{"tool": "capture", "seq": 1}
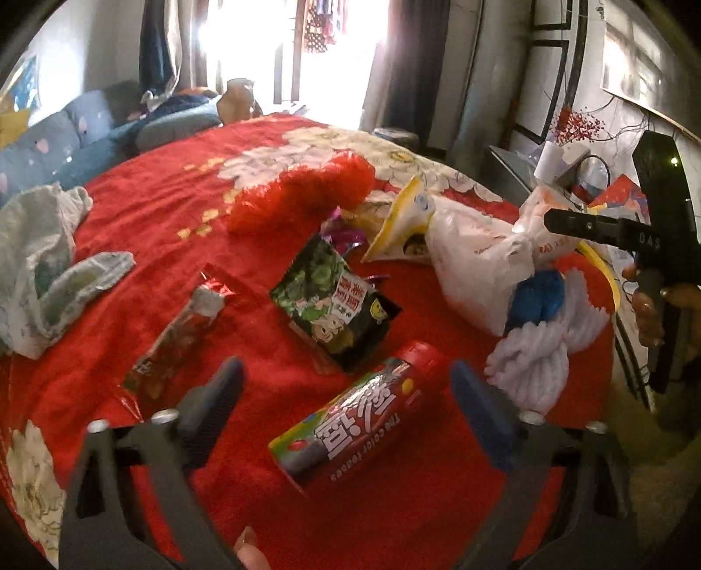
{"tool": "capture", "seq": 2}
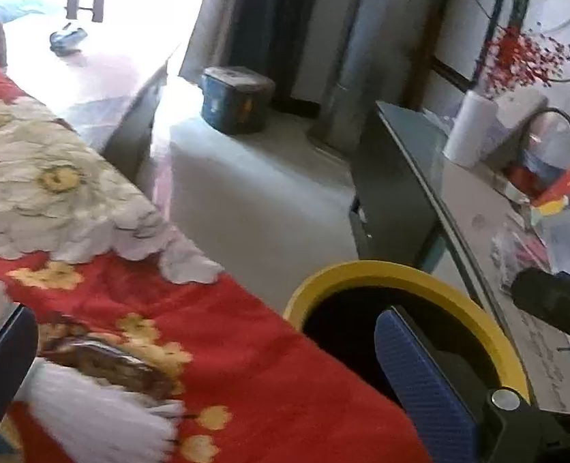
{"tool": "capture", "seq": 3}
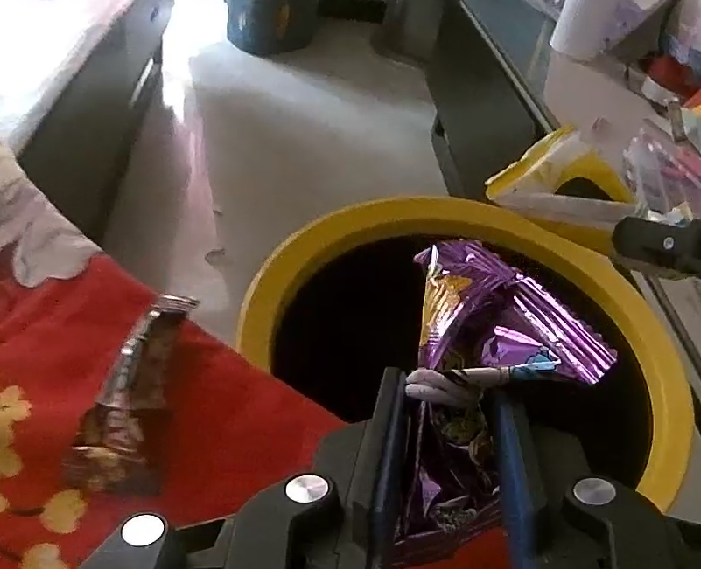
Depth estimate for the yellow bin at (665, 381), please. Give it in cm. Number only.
29.0
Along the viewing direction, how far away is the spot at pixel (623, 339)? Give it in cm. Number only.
33.4
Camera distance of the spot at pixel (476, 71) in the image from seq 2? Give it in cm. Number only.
144.2
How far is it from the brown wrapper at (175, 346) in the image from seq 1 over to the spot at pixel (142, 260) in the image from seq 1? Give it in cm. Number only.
11.6
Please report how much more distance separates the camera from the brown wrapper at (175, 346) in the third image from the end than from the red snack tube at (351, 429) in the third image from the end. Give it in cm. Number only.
2.8
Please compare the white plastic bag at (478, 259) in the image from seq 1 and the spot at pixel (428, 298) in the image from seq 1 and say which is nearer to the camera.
white plastic bag at (478, 259) in the image from seq 1
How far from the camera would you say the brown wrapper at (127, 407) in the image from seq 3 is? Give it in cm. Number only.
16.0
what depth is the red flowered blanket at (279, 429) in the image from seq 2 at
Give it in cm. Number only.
21.0
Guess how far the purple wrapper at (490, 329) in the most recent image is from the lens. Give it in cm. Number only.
11.9
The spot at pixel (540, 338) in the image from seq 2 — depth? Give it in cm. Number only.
56.8
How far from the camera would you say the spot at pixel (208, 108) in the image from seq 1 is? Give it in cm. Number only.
125.4
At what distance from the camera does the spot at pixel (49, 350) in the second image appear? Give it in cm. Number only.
19.1
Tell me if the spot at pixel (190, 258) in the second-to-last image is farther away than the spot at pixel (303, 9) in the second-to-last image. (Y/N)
N
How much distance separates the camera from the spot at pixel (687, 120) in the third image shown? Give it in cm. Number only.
71.2
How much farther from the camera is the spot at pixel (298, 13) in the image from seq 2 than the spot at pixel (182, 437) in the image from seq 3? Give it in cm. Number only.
169.7
